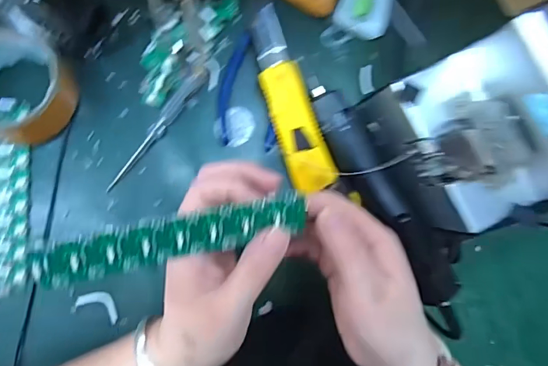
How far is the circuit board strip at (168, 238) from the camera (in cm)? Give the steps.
Edge pixels: (31, 271), (307, 211)
Physical size across the view ≈ 16.4 cm
Size in the image = sqrt((307 - 31)^2 + (271 - 211)^2) = 282 px
Focal length ≈ 420 px
Depth = focal length * physical size / size in the image = 420 * 16.4 / 282 = 24.4 cm
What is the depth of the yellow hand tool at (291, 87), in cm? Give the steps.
Edge pixels: (254, 13), (320, 191)
Physical size across the view ≈ 16.8 cm
Size in the image = sqrt((320 - 254)^2 + (191 - 13)^2) = 190 px
Depth = focal length * physical size / size in the image = 420 * 16.8 / 190 = 37.1 cm
